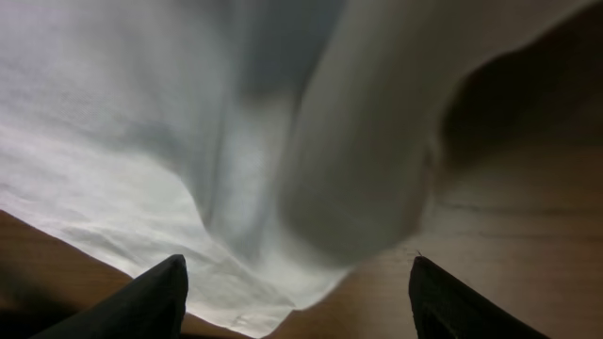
How far back from the lens is the white cloth near (241, 112)?
Maybe 3.3 in.
State whether the white cloth near (241, 112) appears left or right of the gripper.
Left.
What vertical jog, in the gripper's frame, puts the fingertips in line with the white cloth near (241, 112)?
2.0 in up in the tool frame.
